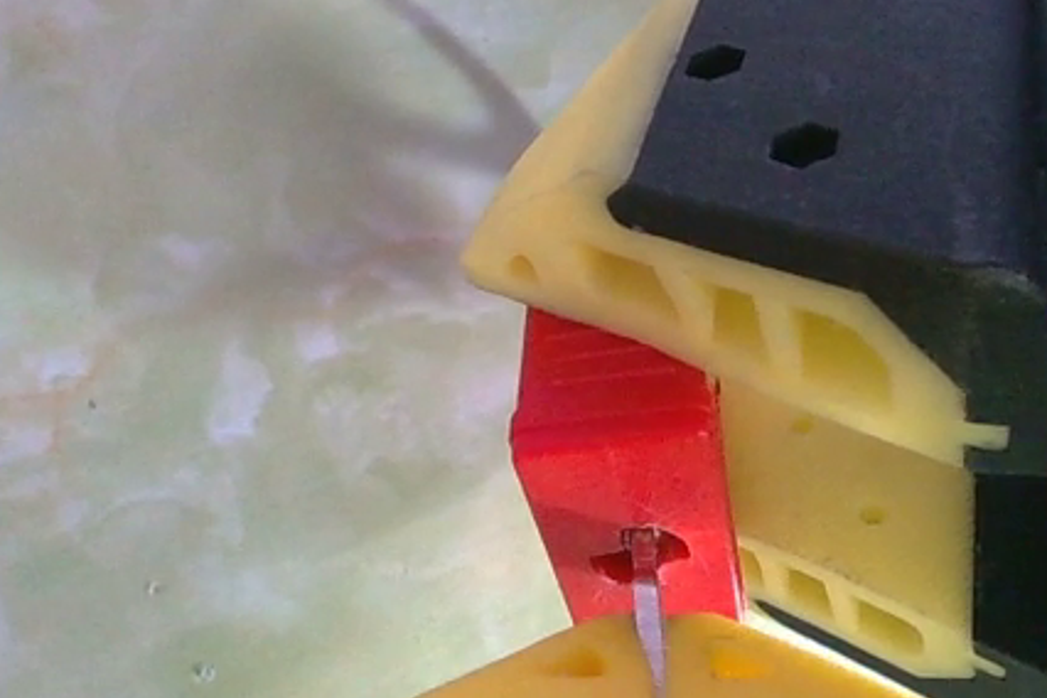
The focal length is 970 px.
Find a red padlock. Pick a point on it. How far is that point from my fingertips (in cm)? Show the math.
Where the fingertips would meet: pixel (662, 606), depth ≈ 9.5 cm
Red padlock: pixel (615, 478), depth ≈ 9.6 cm
Ahead = object depth − fingertip depth = 9.6 − 9.5 = 0.1 cm
Right of the fingertips ≈ -0.5 cm
Down from the fingertips ≈ -1.2 cm
Distance = √(ahead² + right² + down²) = √(0.1² + (-0.5)² + (-1.2)²) = 1.3 cm
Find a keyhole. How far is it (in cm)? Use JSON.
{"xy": [635, 556], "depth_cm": 9.9}
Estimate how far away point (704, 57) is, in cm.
9.7
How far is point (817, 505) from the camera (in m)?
0.125
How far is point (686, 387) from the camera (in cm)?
9.7
